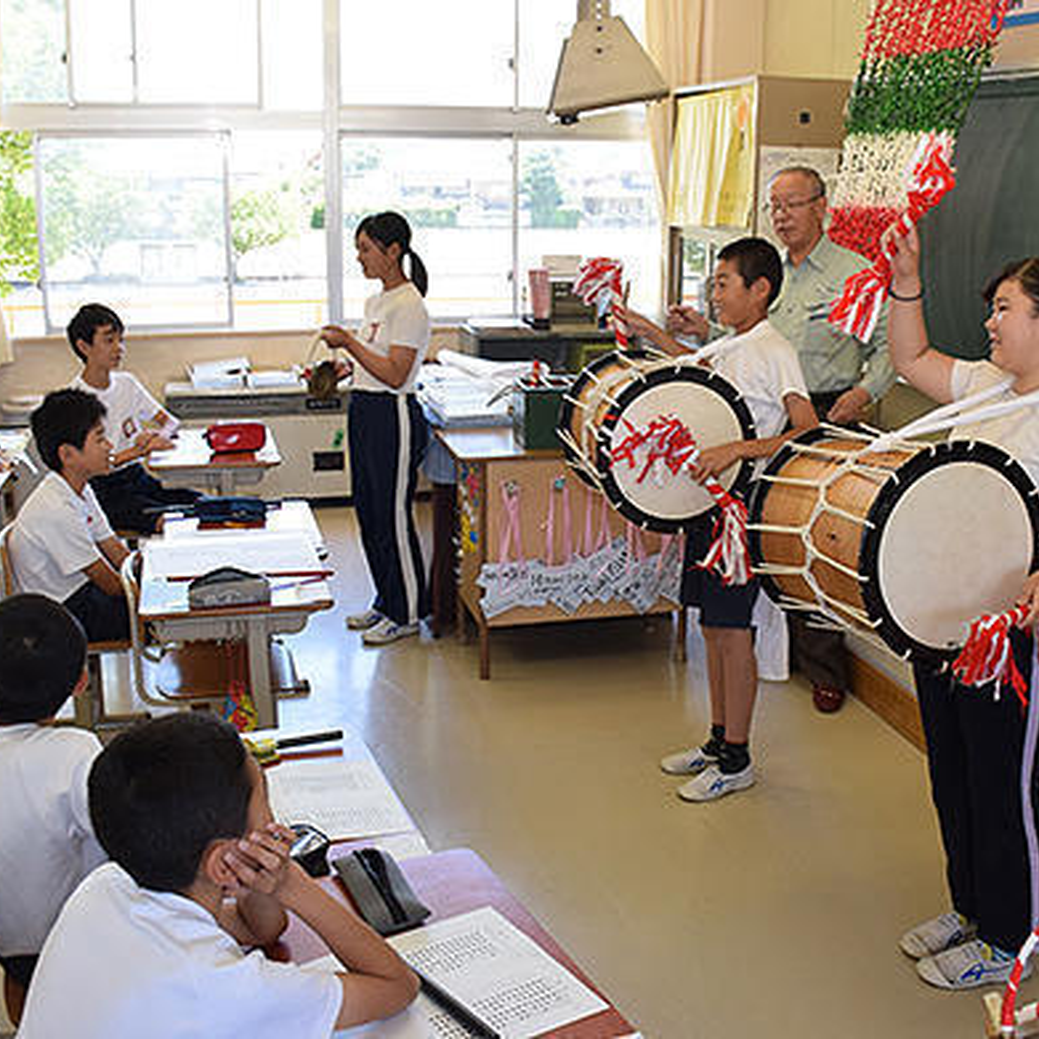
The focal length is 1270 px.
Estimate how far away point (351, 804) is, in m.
2.273
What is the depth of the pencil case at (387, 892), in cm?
193.4
